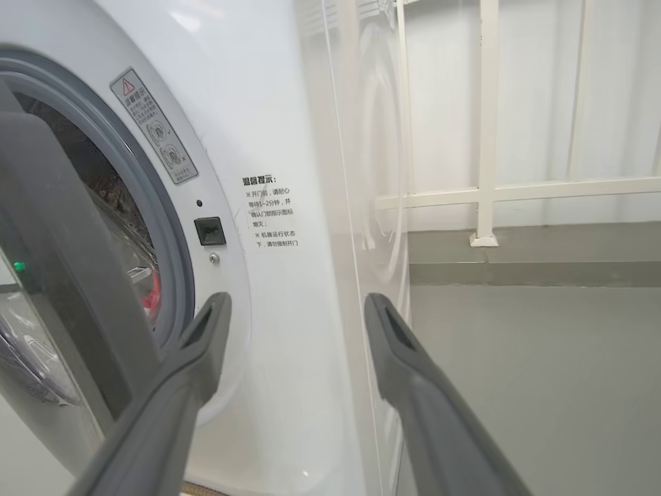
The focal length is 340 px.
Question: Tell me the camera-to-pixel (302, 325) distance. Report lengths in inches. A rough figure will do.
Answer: 9 inches.

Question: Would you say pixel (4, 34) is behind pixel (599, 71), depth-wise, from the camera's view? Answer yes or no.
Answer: No.

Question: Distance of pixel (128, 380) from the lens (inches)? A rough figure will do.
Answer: 6 inches.

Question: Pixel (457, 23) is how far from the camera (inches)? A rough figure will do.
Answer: 34 inches.

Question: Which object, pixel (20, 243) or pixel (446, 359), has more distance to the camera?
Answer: Pixel (446, 359).

